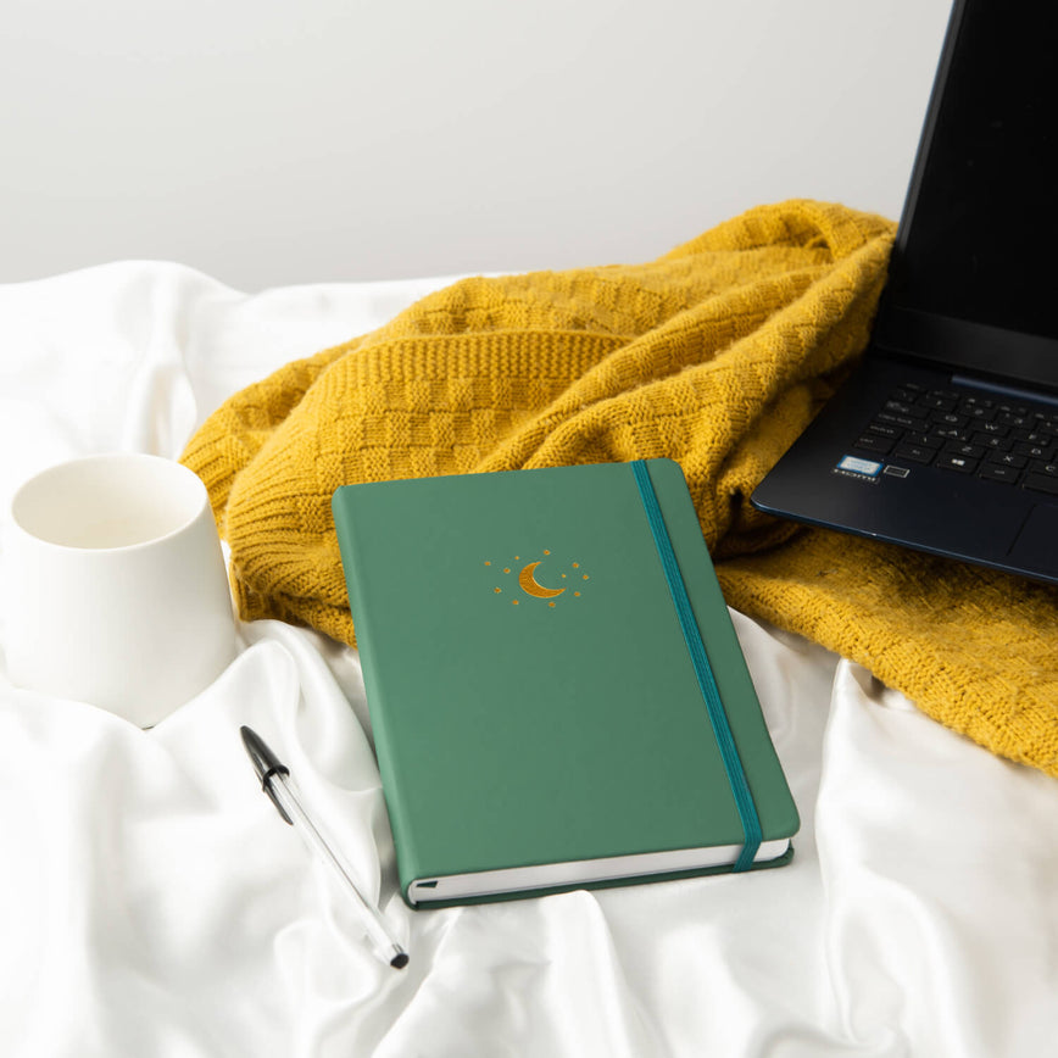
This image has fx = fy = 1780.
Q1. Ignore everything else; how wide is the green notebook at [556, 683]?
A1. 6.3 inches

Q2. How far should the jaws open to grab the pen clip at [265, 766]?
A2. 0.4 inches

